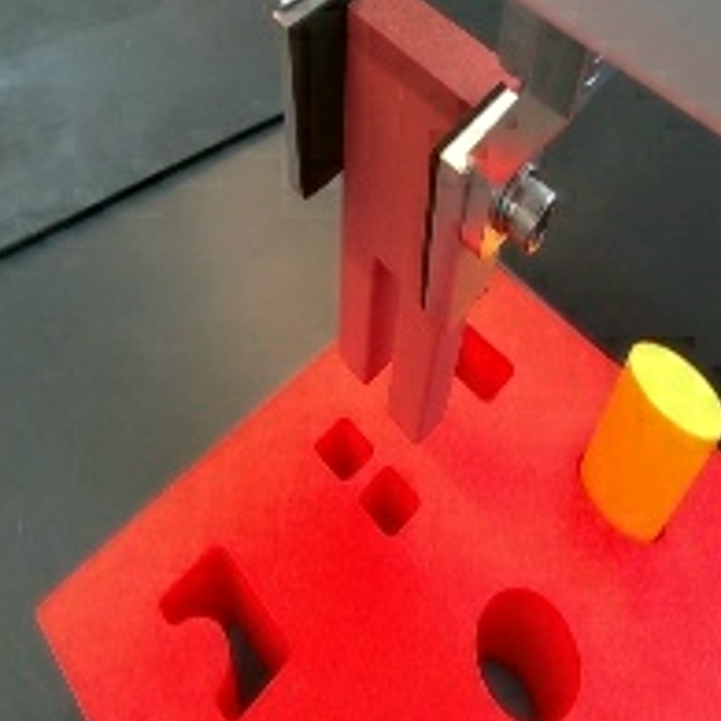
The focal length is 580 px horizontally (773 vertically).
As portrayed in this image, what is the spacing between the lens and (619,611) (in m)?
0.207

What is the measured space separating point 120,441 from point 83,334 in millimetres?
63

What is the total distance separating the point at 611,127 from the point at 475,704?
0.237 m

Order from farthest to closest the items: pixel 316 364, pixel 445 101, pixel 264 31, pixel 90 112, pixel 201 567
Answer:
pixel 264 31
pixel 90 112
pixel 316 364
pixel 201 567
pixel 445 101

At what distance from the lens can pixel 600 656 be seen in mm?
198

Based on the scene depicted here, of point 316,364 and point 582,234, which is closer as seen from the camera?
point 316,364

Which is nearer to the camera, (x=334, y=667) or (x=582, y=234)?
(x=334, y=667)

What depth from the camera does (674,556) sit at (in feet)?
0.721

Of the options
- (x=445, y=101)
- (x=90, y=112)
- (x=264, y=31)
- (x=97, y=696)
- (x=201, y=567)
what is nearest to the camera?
(x=445, y=101)

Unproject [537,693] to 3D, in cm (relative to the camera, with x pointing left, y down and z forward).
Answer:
(-6.8, 9.6, 22.4)

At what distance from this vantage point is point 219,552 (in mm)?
210

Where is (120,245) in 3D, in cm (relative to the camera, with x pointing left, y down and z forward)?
(15.0, -5.4, 35.7)

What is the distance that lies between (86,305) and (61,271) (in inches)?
1.18

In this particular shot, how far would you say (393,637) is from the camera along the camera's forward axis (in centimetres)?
19.6

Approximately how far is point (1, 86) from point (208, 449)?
0.220 m

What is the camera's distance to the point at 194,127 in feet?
1.326

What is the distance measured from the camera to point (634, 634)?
0.665ft

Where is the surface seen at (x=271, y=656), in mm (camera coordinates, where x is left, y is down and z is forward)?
(33, 82, 214)

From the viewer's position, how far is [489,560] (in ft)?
0.699

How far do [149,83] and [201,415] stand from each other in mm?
199

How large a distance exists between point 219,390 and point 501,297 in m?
0.149

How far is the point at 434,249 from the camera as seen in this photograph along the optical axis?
0.380ft

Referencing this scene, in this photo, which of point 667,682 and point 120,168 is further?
point 120,168
